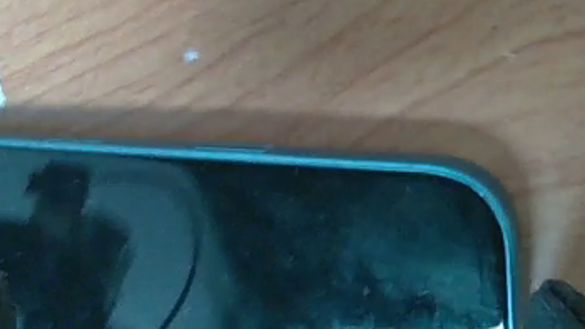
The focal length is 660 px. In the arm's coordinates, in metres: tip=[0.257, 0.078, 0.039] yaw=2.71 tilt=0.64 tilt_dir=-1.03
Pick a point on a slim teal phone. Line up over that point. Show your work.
Slim teal phone: pixel (238, 311)
Going straight down, the gripper lands at: (334, 249)
Gap right in the picture ≈ -0.021 m
Gap up in the picture ≈ -0.017 m
Picture right, in the arm's axes = (cos(yaw), sin(yaw)) = (cos(2.71), sin(2.71)) = (-0.908, 0.418)
Picture up, in the arm's axes = (-sin(yaw), cos(yaw)) = (-0.418, -0.908)
Move = gap right * picture right + gap up * picture up = -0.021 * (-0.908, 0.418) + (-0.017) * (-0.418, -0.908) = (0.026, 0.007) m
Target = tip + move = (0.257, 0.078) + (0.026, 0.007) = (0.283, 0.085) m
Length of the move = sqrt(0.026^2 + 0.007^2) = 0.027 m
Lined up before the move (within 0.02 m)? 0.027 >= 0.02, so no
